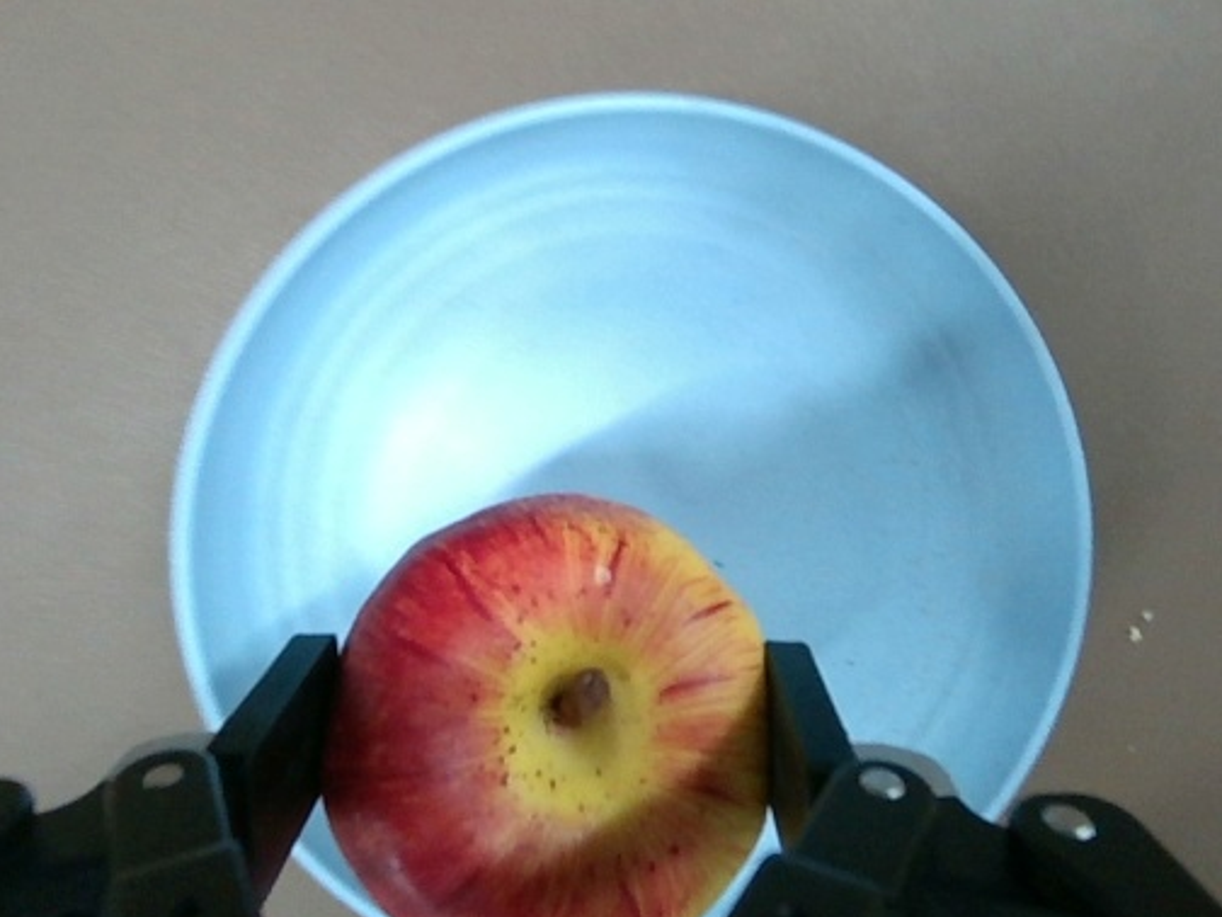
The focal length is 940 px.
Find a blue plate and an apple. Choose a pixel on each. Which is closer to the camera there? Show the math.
Blue plate: pixel (680, 309), depth ≈ 22.1 cm
Apple: pixel (549, 753), depth ≈ 12.9 cm
Compare the depths: 12.9 < 22.1
Closer to the camera: apple
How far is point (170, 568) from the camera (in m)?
0.228
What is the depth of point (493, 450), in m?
0.223
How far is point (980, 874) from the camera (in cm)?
10.3
